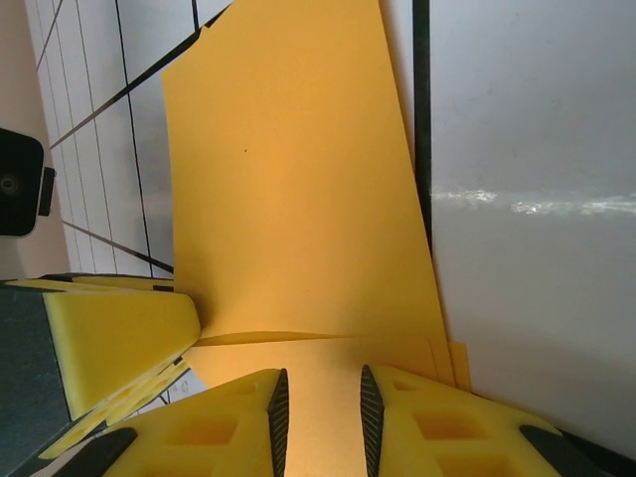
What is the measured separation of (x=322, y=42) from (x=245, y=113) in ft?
0.121

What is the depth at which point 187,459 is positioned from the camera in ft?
0.190

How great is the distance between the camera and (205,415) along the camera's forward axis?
0.070m

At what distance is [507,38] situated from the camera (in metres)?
0.063

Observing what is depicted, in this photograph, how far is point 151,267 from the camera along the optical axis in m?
0.241

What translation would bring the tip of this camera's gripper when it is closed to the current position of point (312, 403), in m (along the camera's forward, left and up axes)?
(0.023, 0.004, -0.014)

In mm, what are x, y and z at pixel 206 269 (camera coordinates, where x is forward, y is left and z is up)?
(153, 43, -11)

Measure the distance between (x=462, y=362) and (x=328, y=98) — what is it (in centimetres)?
6.6

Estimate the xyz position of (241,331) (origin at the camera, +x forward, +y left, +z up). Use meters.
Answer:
(0.136, 0.026, -0.031)

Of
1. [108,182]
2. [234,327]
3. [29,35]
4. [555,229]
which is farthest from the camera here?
[29,35]

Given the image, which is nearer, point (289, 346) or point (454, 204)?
point (454, 204)

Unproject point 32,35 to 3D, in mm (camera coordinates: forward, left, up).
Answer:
(492, 361, 262)

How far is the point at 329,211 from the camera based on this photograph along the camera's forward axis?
98 mm

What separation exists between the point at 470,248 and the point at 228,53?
0.098 m

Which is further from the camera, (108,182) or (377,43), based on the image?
(108,182)

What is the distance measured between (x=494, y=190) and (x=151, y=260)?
0.709 ft

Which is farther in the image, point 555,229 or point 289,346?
point 289,346

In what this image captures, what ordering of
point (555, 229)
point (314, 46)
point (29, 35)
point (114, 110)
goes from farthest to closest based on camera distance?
point (29, 35) > point (114, 110) > point (314, 46) > point (555, 229)

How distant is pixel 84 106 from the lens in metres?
0.319

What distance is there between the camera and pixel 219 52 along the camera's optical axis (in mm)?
128

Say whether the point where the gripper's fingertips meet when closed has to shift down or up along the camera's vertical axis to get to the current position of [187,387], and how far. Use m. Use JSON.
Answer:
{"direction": "down", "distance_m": 0.048}

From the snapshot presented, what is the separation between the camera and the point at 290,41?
0.332ft

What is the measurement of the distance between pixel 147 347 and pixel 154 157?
12.2cm

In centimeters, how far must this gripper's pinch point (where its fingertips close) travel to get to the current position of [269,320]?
3.7

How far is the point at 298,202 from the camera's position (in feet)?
0.351

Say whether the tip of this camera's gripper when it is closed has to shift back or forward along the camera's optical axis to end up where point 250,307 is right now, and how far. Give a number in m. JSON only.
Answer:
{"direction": "forward", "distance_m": 0.039}
